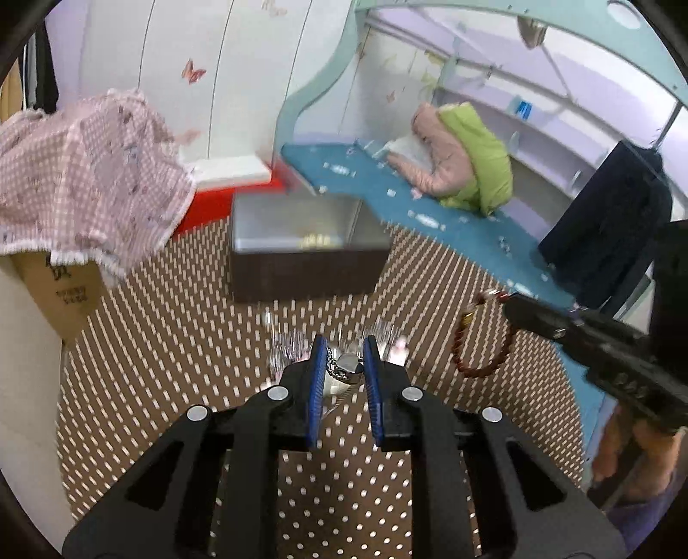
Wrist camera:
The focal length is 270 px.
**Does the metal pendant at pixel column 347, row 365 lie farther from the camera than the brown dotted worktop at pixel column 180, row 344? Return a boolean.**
False

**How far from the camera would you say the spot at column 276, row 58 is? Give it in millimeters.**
970

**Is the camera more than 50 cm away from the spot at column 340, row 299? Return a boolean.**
False

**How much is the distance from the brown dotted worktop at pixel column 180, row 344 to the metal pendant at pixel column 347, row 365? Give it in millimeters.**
152

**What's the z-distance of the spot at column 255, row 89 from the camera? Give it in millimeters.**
1055

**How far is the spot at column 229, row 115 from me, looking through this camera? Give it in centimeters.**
109.0

